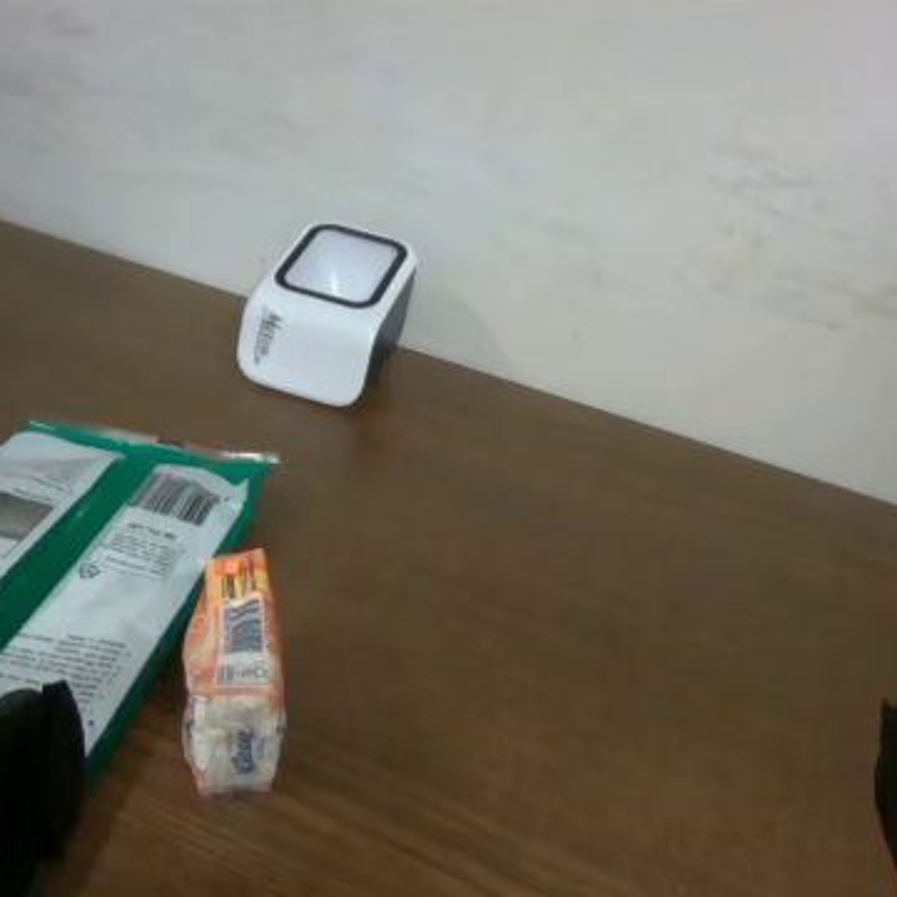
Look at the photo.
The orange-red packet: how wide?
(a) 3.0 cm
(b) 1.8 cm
a
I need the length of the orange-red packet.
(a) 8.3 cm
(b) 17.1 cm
a
